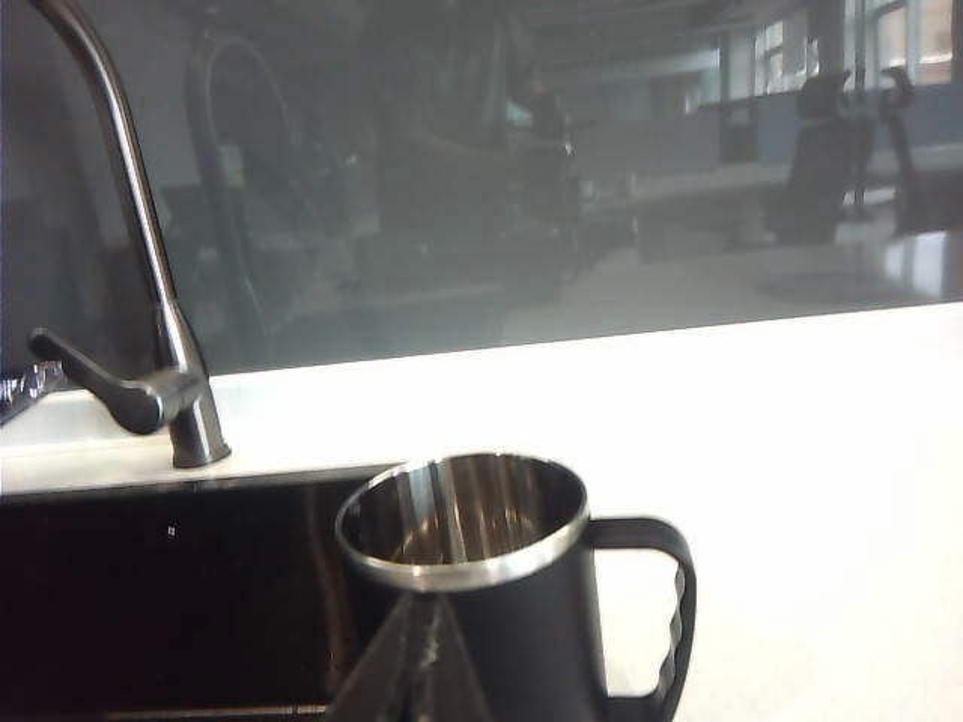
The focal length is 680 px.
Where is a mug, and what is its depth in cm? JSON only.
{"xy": [489, 533], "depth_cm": 26.9}
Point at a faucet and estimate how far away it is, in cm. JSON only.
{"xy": [172, 397], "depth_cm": 54.4}
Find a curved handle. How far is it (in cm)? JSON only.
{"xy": [656, 534], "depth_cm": 21.8}
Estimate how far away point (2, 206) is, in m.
0.629
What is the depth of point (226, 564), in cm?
51.9
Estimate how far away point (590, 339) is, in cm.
62.9
